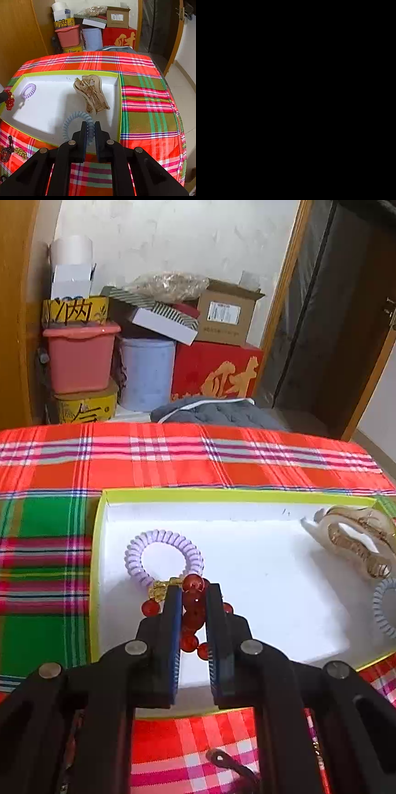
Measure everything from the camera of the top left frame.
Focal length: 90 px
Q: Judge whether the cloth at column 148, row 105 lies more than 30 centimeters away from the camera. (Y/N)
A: N.
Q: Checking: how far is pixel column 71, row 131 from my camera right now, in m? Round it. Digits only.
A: 0.15
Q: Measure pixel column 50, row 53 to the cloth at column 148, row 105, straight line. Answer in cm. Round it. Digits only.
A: 76
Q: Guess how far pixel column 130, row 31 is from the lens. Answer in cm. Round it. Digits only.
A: 80
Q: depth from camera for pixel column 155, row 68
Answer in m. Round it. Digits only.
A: 0.25
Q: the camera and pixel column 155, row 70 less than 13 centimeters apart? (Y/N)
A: N.
